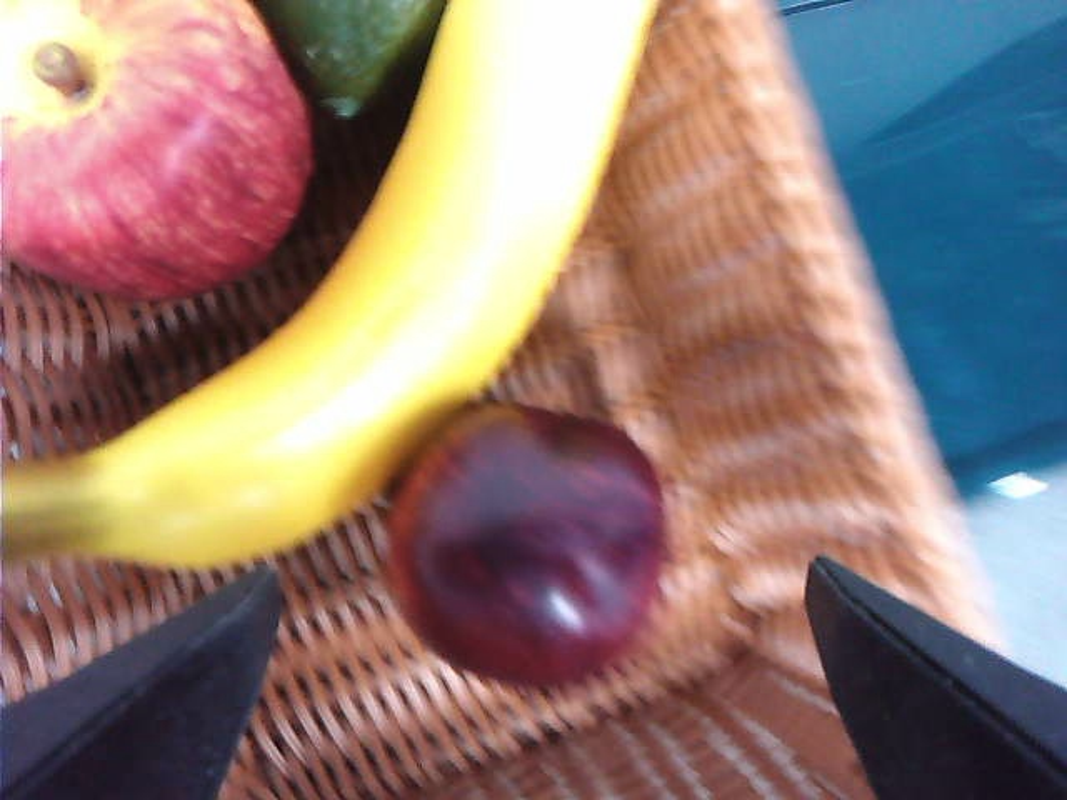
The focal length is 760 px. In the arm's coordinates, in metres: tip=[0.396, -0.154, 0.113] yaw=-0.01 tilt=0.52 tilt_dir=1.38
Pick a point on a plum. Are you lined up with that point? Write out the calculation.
Plum: at (525, 544)
Where the gripper would land: (544, 576)
Offset right in the image ≈ -0.004 m
Offset up in the image ≈ 0.005 m
Image right, in the arm's axes = (cos(yaw), sin(yaw)) = (cos(-0.01), sin(-0.01)) = (1.000, -0.010)
Image up, in the arm's axes = (-sin(yaw), cos(yaw)) = (0.010, 1.000)
Move = offset right × image right + offset up × image up = -0.004 × (1.000, -0.010) + 0.005 × (0.010, 1.000) = (-0.004, 0.005) m
Goal = tip + move = (0.396, -0.154) + (-0.004, 0.005) = (0.392, -0.149) m
Distance to move = √((-0.004)² + 0.005²) = 0.006 m
Lined up (within 0.02 m)? 0.006 < 0.02, so yes
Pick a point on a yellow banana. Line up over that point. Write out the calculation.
Yellow banana: at (382, 315)
Where the gripper would land: (544, 576)
Offset right in the image ≈ -0.032 m
Offset up in the image ≈ 0.052 m
Image right, in the arm's axes = (cos(yaw), sin(yaw)) = (cos(-0.01), sin(-0.01)) = (1.000, -0.010)
Image up, in the arm's axes = (-sin(yaw), cos(yaw)) = (0.010, 1.000)
Move = offset right × image right + offset up × image up = -0.032 × (1.000, -0.010) + 0.052 × (0.010, 1.000) = (-0.031, 0.052) m
Goal = tip + move = (0.396, -0.154) + (-0.031, 0.052) = (0.365, -0.102) m
Distance to move = √((-0.031)² + 0.052²) = 0.061 m
Lined up already (within 0.02 m)? 0.061 ≥ 0.02, so no
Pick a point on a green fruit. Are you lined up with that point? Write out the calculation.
Green fruit: at (342, 42)
Where the gripper would land: (544, 576)
Offset right in the image ≈ -0.041 m
Offset up in the image ≈ 0.111 m
Image right, in the arm's axes = (cos(yaw), sin(yaw)) = (cos(-0.01), sin(-0.01)) = (1.000, -0.010)
Image up, in the arm's axes = (-sin(yaw), cos(yaw)) = (0.010, 1.000)
Move = offset right × image right + offset up × image up = -0.041 × (1.000, -0.010) + 0.111 × (0.010, 1.000) = (-0.040, 0.111) m
Goal = tip + move = (0.396, -0.154) + (-0.040, 0.111) = (0.356, -0.043) m
Distance to move = √((-0.040)² + 0.111²) = 0.118 m
Lined up (within 0.02 m)? 0.118 ≥ 0.02, so no
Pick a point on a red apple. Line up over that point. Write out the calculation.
Red apple: at (152, 152)
Where the gripper would land: (544, 576)
Offset right in the image ≈ -0.069 m
Offset up in the image ≈ 0.073 m
Image right, in the arm's axes = (cos(yaw), sin(yaw)) = (cos(-0.01), sin(-0.01)) = (1.000, -0.010)
Image up, in the arm's axes = (-sin(yaw), cos(yaw)) = (0.010, 1.000)
Move = offset right × image right + offset up × image up = -0.069 × (1.000, -0.010) + 0.073 × (0.010, 1.000) = (-0.068, 0.074) m
Goal = tip + move = (0.396, -0.154) + (-0.068, 0.074) = (0.328, -0.080) m
Distance to move = √((-0.068)² + 0.074²) = 0.100 m
Lined up already (within 0.02 m)? 0.100 ≥ 0.02, so no
